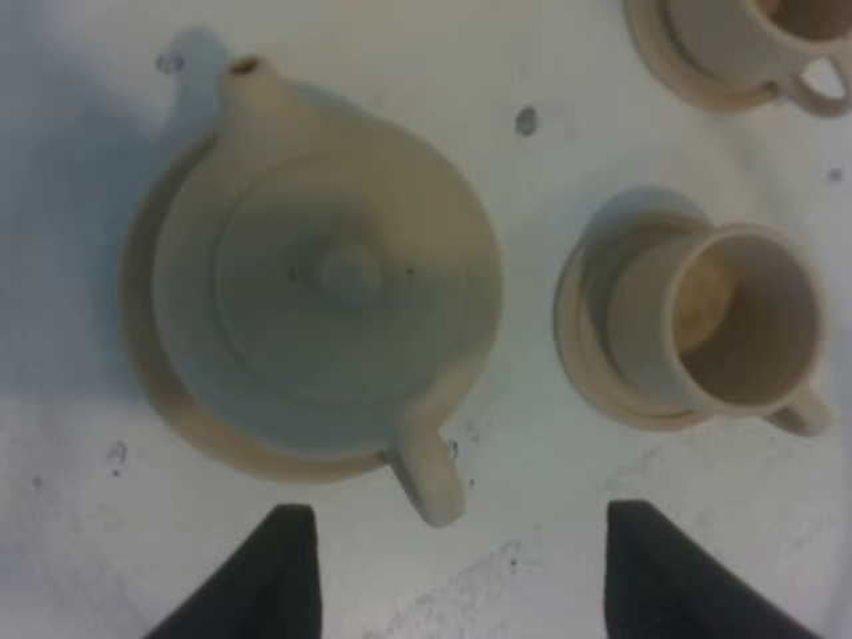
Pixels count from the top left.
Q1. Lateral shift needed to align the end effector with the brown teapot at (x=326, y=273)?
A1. 2.6 centimeters to the left.

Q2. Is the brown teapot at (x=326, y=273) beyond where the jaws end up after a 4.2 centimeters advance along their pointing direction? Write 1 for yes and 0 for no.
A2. 1

